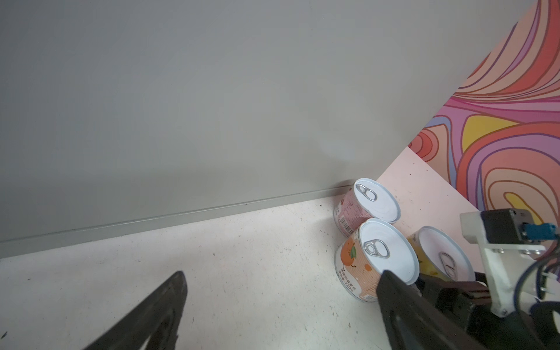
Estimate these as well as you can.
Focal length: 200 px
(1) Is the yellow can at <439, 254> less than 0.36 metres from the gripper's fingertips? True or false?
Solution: True.
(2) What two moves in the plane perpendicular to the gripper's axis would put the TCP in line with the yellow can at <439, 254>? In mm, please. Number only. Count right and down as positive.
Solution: [213, 123]
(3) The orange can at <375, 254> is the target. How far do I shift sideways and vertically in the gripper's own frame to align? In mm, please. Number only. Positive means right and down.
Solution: [107, 88]
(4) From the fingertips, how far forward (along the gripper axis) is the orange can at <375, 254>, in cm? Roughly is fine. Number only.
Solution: 9
